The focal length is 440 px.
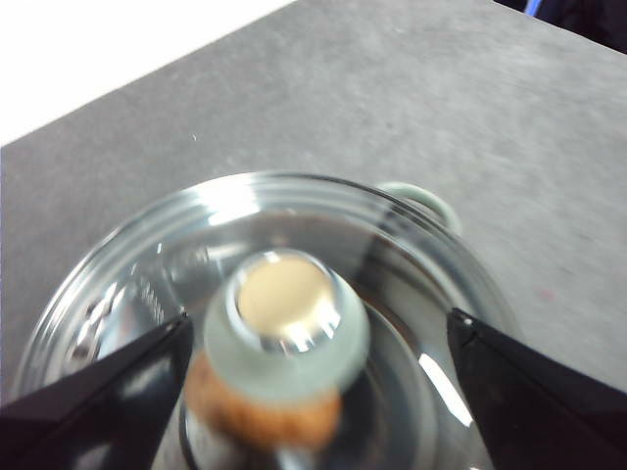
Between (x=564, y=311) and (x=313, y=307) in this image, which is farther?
(x=564, y=311)

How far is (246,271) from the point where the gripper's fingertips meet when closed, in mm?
61

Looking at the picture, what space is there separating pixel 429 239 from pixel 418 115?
12.38 inches

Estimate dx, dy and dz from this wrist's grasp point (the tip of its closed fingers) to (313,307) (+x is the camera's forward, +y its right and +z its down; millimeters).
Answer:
(42, -3, 2)

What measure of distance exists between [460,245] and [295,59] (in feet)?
1.415

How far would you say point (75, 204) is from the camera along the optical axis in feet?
1.439

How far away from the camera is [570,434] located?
3.16 inches

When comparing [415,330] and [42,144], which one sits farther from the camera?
[42,144]

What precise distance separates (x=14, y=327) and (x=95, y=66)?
0.309 m

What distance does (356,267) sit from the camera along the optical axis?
0.975ft

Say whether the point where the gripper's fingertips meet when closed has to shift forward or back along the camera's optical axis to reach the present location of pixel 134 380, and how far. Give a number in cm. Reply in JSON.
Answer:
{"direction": "back", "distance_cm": 3.5}

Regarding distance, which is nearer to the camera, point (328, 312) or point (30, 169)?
point (328, 312)

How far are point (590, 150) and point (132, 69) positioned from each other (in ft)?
1.827

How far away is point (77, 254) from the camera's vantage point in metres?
0.405

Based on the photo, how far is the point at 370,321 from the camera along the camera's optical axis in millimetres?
318

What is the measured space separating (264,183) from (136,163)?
0.251 m

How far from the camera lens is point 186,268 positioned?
26.8cm

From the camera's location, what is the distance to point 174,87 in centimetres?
55.3

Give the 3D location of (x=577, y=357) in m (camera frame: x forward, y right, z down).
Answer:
(0.369, 0.212, 0.101)

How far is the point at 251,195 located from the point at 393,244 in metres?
0.095

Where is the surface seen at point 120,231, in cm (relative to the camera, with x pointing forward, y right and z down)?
(25.2, -11.3, -0.2)

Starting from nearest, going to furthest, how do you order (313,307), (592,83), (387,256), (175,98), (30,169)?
(313,307)
(387,256)
(30,169)
(175,98)
(592,83)

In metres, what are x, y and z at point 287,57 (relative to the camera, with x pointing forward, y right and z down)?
(0.605, -0.045, -0.242)

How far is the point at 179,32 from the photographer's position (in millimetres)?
580

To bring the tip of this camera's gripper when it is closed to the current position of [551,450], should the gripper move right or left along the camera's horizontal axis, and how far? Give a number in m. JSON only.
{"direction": "right", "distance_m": 0.044}

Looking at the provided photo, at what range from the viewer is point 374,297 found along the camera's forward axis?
307 millimetres

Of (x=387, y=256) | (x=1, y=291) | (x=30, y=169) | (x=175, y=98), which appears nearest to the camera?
(x=387, y=256)
